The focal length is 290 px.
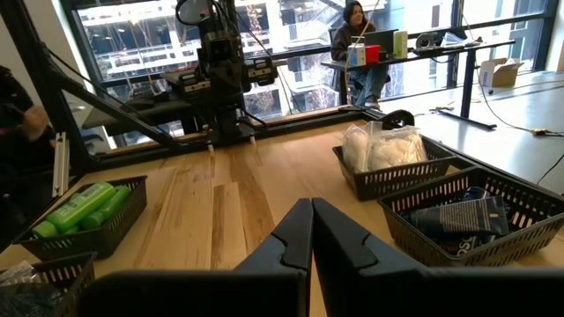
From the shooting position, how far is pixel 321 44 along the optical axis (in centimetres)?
355.7

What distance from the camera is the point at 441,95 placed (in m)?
3.82

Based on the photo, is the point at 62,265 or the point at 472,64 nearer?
the point at 62,265

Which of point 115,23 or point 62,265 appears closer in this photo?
point 62,265

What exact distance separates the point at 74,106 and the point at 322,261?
86.9 cm

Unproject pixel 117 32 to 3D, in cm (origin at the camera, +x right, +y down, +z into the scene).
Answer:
(-196.3, -146.1, 327.3)

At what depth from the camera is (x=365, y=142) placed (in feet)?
1.42

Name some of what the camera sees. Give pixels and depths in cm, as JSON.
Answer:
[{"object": "person", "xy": [354, 36], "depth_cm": 259.3}]

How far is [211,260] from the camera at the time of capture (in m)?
0.35

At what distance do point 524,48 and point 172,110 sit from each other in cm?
515.7

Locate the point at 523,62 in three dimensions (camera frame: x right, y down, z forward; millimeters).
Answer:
(3466, -1422, 4173)

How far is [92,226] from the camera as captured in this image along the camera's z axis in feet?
1.26

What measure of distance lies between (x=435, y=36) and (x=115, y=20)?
3.43 m

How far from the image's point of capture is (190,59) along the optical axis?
3.48m

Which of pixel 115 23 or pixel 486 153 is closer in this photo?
pixel 486 153

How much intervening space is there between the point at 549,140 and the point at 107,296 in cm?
323.7

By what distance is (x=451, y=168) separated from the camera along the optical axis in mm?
477

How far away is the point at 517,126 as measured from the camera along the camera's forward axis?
8.924ft
